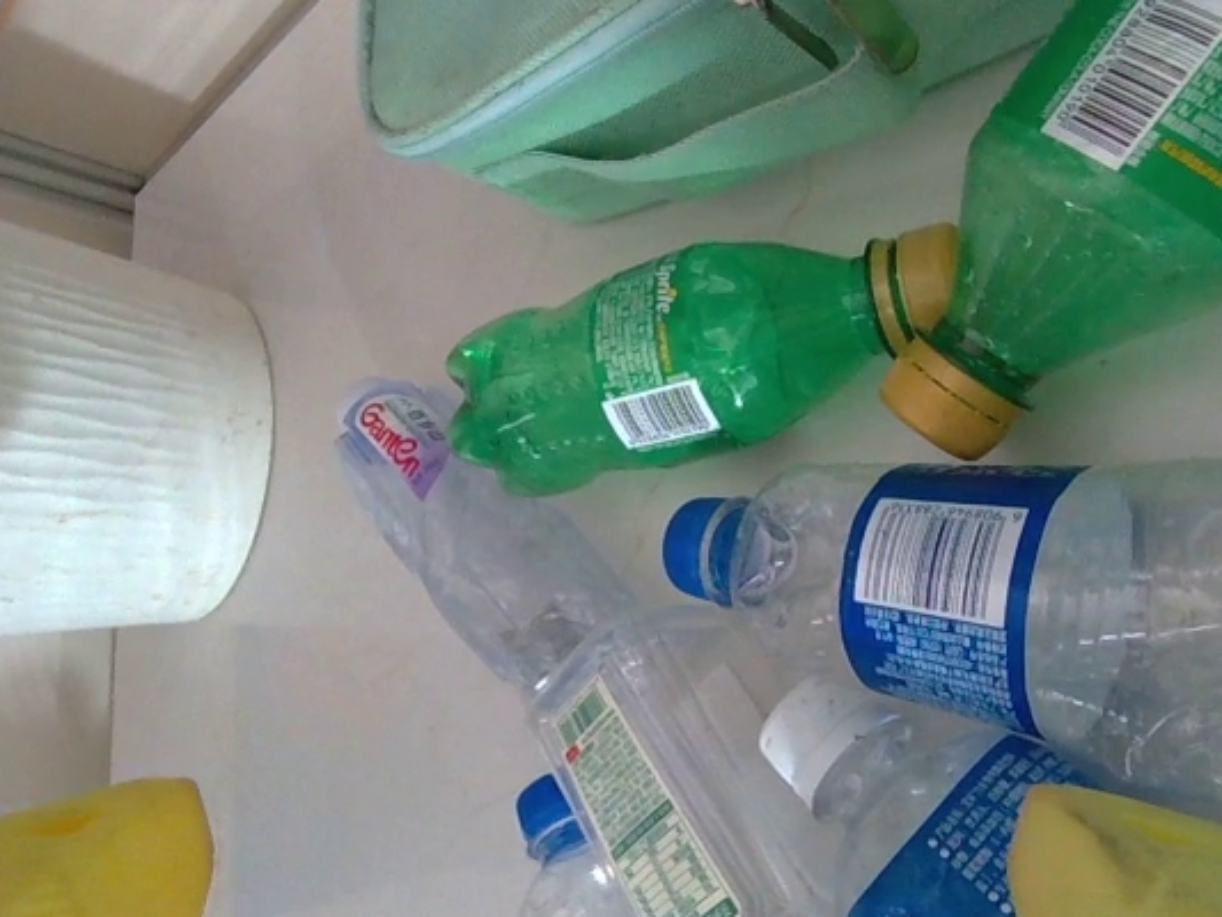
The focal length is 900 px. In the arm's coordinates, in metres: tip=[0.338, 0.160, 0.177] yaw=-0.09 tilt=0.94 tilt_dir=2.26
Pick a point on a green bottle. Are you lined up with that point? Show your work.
Green bottle: at (1156, 150)
Where the gripper would land if lowered straight down: (1028, 736)
Offset right in the image ≈ 0.034 m
Offset up in the image ≈ 0.105 m
Image right, in the arm's axes = (cos(yaw), sin(yaw)) = (cos(-0.09), sin(-0.09)) = (0.996, -0.090)
Image up, in the arm's axes = (-sin(yaw), cos(yaw)) = (0.090, 0.996)
Move = offset right * image right + offset up * image up = 0.034 * (0.996, -0.090) + 0.105 * (0.090, 0.996) = (0.043, 0.102) m
Target = tip + move = (0.338, 0.160) + (0.043, 0.102) = (0.381, 0.262) m
Distance to move = sqrt(0.043^2 + 0.102^2) = 0.111 m
Lined up (within 0.02 m)? 0.111 >= 0.02, so no
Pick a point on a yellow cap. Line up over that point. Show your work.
Yellow cap: at (931, 395)
Where the gripper would land if lowered straight down: (1028, 736)
Offset right in the image ≈ -0.018 m
Offset up in the image ≈ 0.073 m
Image right, in the arm's axes = (cos(yaw), sin(yaw)) = (cos(-0.09), sin(-0.09)) = (0.996, -0.090)
Image up, in the arm's axes = (-sin(yaw), cos(yaw)) = (0.090, 0.996)
Move = offset right * image right + offset up * image up = -0.018 * (0.996, -0.090) + 0.073 * (0.090, 0.996) = (-0.011, 0.074) m
Target = tip + move = (0.338, 0.160) + (-0.011, 0.074) = (0.327, 0.234) m
Distance to move = sqrt((-0.011)^2 + 0.074^2) = 0.075 m
Lined up to begin with (within 0.02 m)? 0.075 >= 0.02, so no
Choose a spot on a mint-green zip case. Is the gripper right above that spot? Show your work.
Mint-green zip case: at (599, 85)
Where the gripper would land if lowered straight down: (1028, 736)
Offset right in the image ≈ -0.089 m
Offset up in the image ≈ 0.166 m
Image right, in the arm's axes = (cos(yaw), sin(yaw)) = (cos(-0.09), sin(-0.09)) = (0.996, -0.090)
Image up, in the arm's axes = (-sin(yaw), cos(yaw)) = (0.090, 0.996)
Move = offset right * image right + offset up * image up = -0.089 * (0.996, -0.090) + 0.166 * (0.090, 0.996) = (-0.074, 0.173) m
Target = tip + move = (0.338, 0.160) + (-0.074, 0.173) = (0.264, 0.333) m
Distance to move = sqrt((-0.074)^2 + 0.173^2) = 0.188 m
Lined up (within 0.02 m)? 0.188 >= 0.02, so no
